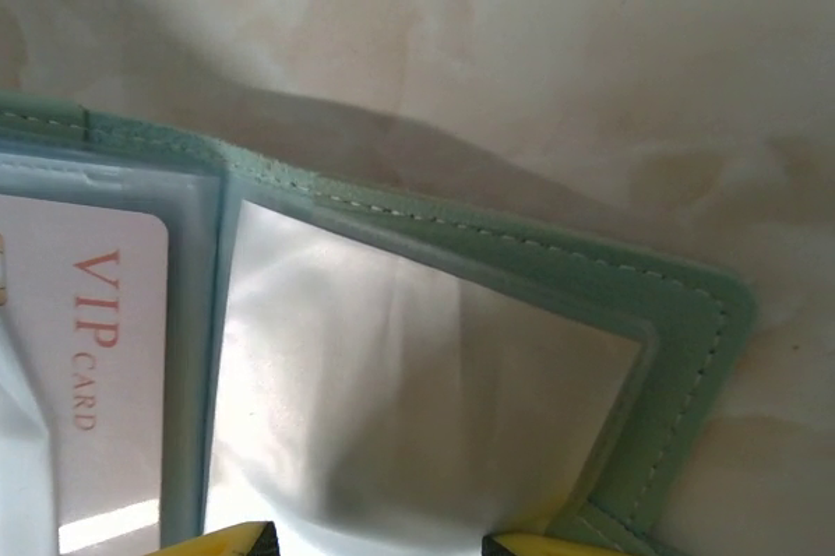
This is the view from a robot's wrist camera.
### Give me the side offset to the card holder near (687, 313), measured from the fingertips. Answer in meters.
0.037 right

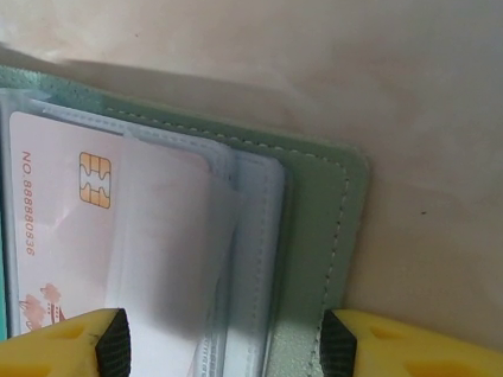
### Give me the side offset to the sage-green card holder near (326, 174), measured from the fingertips. Answer in meters.
0.018 right

